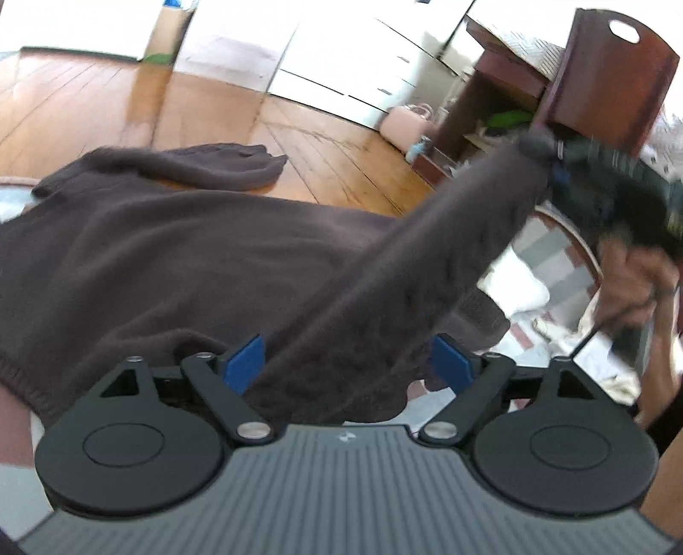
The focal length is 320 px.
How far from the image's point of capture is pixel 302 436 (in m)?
0.063

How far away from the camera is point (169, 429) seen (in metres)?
0.058

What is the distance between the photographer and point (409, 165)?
1.370 meters

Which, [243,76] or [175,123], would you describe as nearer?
[175,123]

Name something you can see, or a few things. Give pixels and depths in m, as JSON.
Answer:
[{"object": "checked blanket", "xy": [550, 261], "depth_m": 0.764}]

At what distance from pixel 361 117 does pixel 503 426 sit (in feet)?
5.730

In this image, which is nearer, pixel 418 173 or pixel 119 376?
pixel 119 376

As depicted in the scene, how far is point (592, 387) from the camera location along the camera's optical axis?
0.066m

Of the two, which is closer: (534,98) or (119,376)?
(119,376)

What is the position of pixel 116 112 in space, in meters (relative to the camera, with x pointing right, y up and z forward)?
(-0.586, 0.420, 0.560)

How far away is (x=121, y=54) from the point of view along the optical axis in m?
0.854

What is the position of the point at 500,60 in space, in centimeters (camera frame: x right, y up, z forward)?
(67.2, 96.6, 104.9)

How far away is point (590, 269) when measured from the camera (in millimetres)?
702

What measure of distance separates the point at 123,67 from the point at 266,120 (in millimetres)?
769

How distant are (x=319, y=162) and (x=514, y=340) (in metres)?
0.670

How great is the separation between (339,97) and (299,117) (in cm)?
39.2

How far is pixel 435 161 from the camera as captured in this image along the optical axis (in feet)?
4.354

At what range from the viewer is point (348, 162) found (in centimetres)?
97.8
